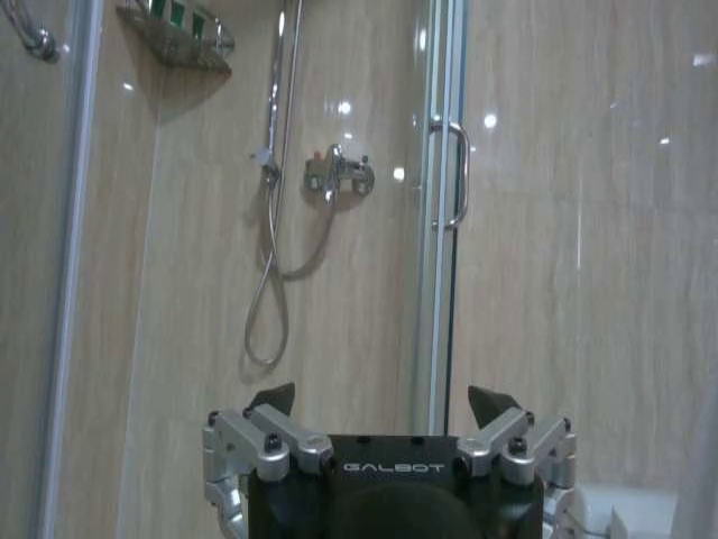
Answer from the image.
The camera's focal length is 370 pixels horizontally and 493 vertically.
**Question:** Does the gap between the lens and the spot at pixel (x=548, y=329) exceed 57 cm?
**Answer:** Yes.

**Question:** I wonder if the spot at pixel (x=36, y=215) is further away from the camera than the spot at pixel (x=618, y=305).
**Answer:** No.

**Question:** Identify the one closer to the camera: the spot at pixel (x=217, y=386) or the spot at pixel (x=80, y=377).
**Answer:** The spot at pixel (x=80, y=377).

**Question:** Compute the depth of the spot at pixel (x=260, y=295) in camera coordinates. A rough figure will do.
**Answer:** Approx. 106 cm.

**Question:** The spot at pixel (x=618, y=305) is how far from the spot at pixel (x=36, y=215)? A rough figure will do.
**Answer:** Approx. 146 cm.

**Question:** What's the depth to the spot at pixel (x=673, y=252)? A rough figure will do.
**Answer:** Approx. 109 cm.

